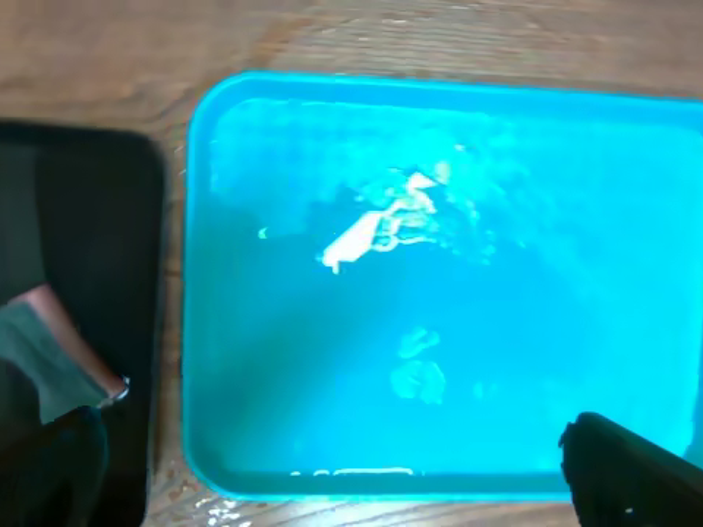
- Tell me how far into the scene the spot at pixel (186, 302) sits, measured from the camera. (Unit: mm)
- 337 millimetres.
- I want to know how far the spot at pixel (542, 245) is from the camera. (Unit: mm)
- 366 millimetres.
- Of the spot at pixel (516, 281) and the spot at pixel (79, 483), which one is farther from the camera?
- The spot at pixel (516, 281).
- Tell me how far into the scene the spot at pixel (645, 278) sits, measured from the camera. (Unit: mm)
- 376 millimetres.
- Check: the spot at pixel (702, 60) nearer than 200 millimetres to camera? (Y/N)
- N.
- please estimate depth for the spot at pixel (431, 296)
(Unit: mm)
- 359 millimetres.
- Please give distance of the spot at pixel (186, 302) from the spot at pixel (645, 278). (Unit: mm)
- 350 millimetres.
